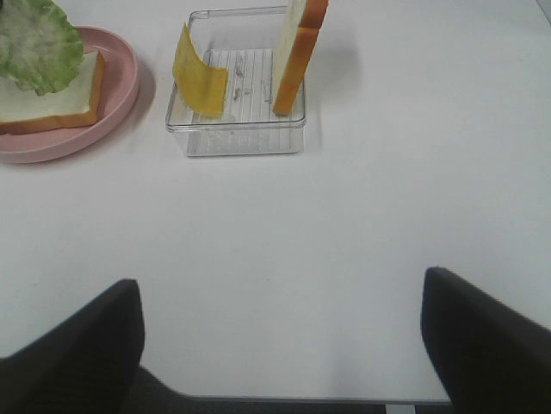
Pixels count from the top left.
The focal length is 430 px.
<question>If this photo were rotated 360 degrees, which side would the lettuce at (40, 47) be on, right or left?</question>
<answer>Left.</answer>
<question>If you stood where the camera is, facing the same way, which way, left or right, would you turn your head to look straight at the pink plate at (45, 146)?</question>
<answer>Left.</answer>
